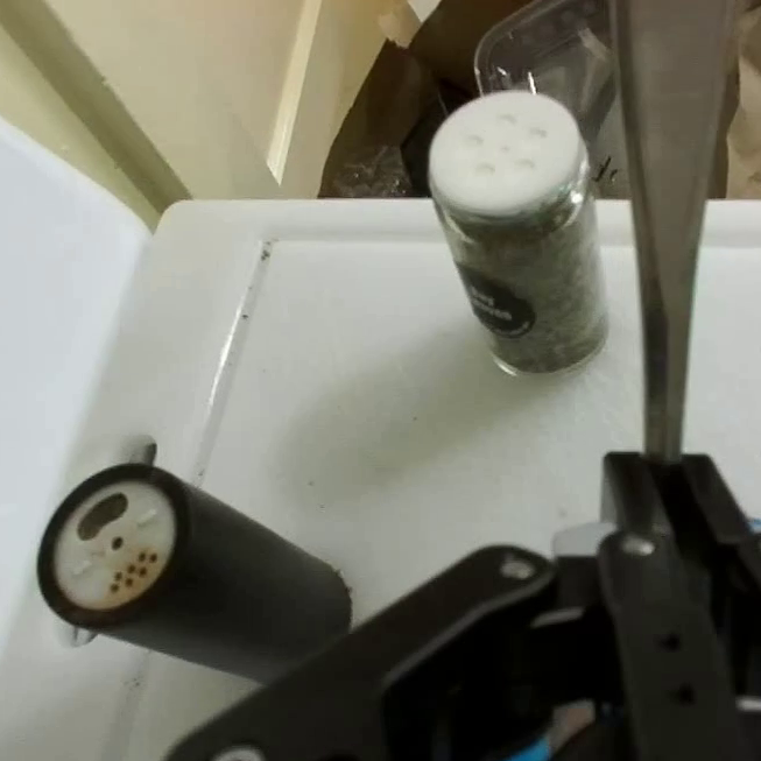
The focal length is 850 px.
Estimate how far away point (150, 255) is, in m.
0.346
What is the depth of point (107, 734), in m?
0.267
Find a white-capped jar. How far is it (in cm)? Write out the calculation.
Location: (551, 296)
Edge pixels: (447, 240), (596, 223)
Apparent span = √((596 - 447)² + (240 - 223)²) = 150 px
True span ≈ 4.2 cm
Distance = focal length × true span / apparent span = 850 × 4.2 / 150 = 23.8 cm
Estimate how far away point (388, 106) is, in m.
0.553
